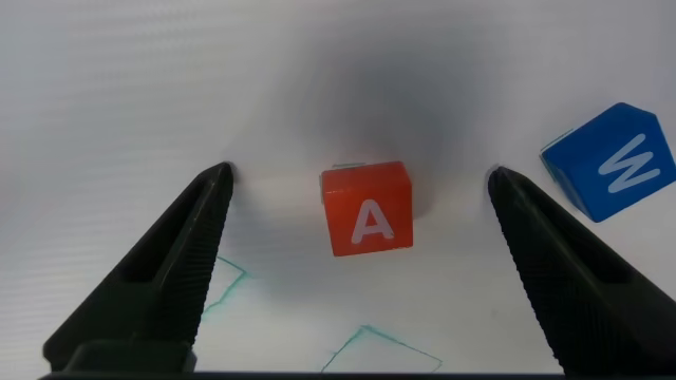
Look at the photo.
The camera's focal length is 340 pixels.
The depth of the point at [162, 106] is 11 cm.
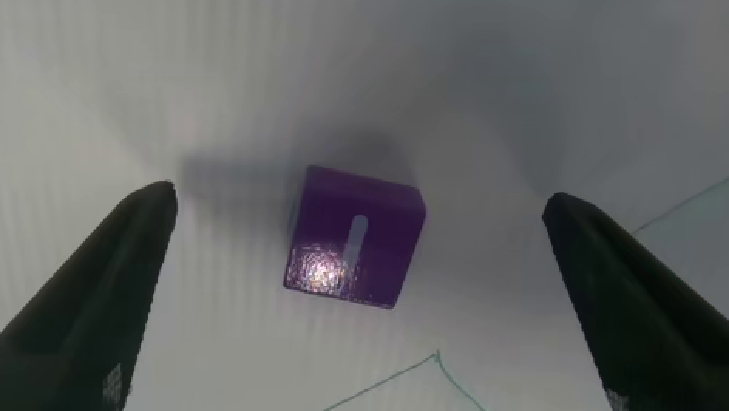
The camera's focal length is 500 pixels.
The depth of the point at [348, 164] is 13 cm.
